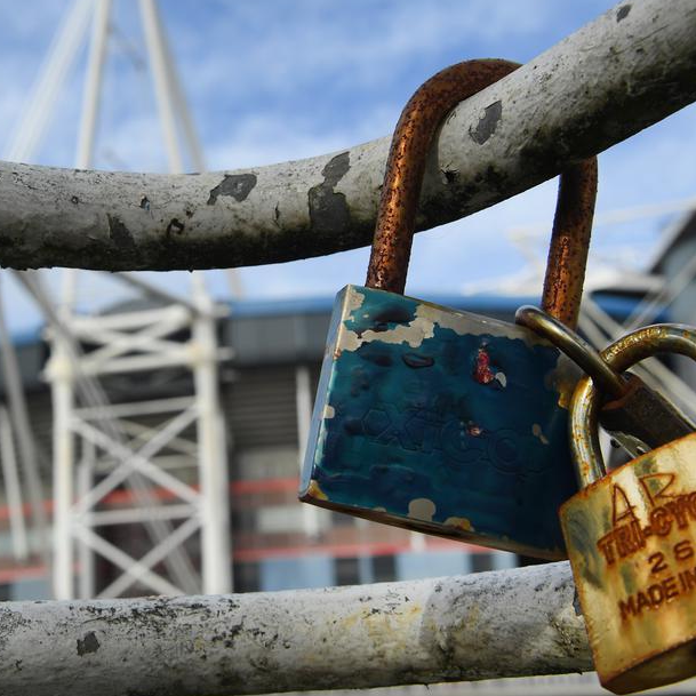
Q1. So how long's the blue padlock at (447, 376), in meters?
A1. 0.080 metres

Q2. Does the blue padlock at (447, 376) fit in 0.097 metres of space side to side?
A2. yes

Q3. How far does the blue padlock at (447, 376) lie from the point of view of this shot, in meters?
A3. 0.321 metres

